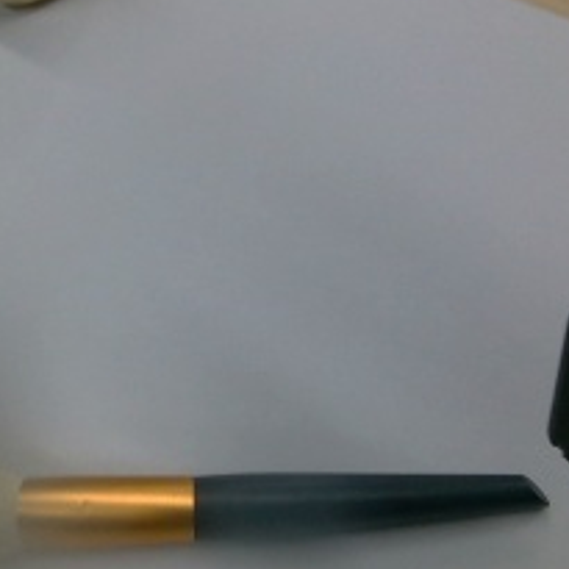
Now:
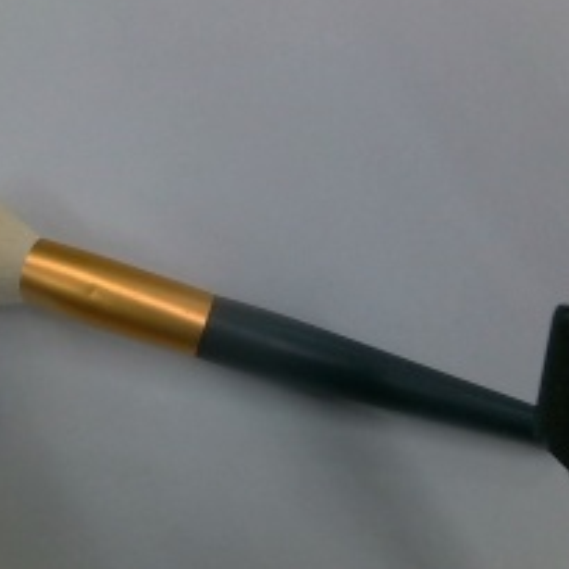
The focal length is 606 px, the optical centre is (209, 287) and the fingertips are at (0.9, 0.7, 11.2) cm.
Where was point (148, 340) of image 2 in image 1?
[146, 537]
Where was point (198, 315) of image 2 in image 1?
[185, 496]
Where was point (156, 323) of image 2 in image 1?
[149, 517]
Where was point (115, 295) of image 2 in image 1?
[105, 504]
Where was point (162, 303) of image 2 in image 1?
[149, 497]
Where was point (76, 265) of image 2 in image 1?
[63, 489]
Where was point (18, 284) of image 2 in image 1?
[15, 525]
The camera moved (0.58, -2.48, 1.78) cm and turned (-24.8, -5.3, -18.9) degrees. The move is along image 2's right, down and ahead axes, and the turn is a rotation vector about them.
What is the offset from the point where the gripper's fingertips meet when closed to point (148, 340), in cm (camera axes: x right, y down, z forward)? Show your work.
Match in image 1: (146, 537)
Lens distortion: small
With the camera's turn undone = (146, 537) rotated by (24.8, 5.3, 18.9) degrees = (174, 243)
Shift in y = 243 - 340 = -97 px
Pixels from centre = 243 - 287 = -44 px
Depth = (focal length * move down - pixels from centre * move ahead) / shift = (606 * (-2.48) - (-44) * 1.78) / (-97) = (-1502.88 - (-78.32)) / (-97) = -1424.56 / (-97) = 14.7 cm
Right of the camera = (x - centre x) * depth / focal length = (148 - 209) * 14.7 / 606 = -1.5 cm
Down from the camera = (y - centre y) * depth / focal length = (340 - 287) * 14.7 / 606 = 1.3 cm
From the fingertips = (right, down, depth) - fingertips = (-1.5, 1.3, 14.7) - (0.9, 0.7, 11.2) = (-2.4, 0.6, 3.5) cm
Between the fingers? no
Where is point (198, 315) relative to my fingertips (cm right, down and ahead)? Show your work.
Match in image 1: (185, 496)
Lens distortion: small
With the camera's turn undone = (185, 496) rotated by (24.8, 5.3, 18.9) degrees = (220, 221)
Shift in y = 221 - 315 = -94 px
Pixels from centre = 221 - 287 = -66 px
Depth = (focal length * move down - pixels from centre * move ahead) / shift = (606 * (-2.48) - (-66) * 1.78) / (-94) = (-1502.88 - (-117.48)) / (-94) = -1385.4 / (-94) = 14.7 cm
Right of the camera = (x - centre x) * depth / focal length = (198 - 209) * 14.7 / 606 = -0.3 cm
Down from the camera = (y - centre y) * depth / focal length = (315 - 287) * 14.7 / 606 = 0.7 cm
From the fingertips = (right, down, depth) - fingertips = (-0.3, 0.7, 14.7) - (0.9, 0.7, 11.2) = (-1.2, 0.0, 3.5) cm
Between the fingers? no
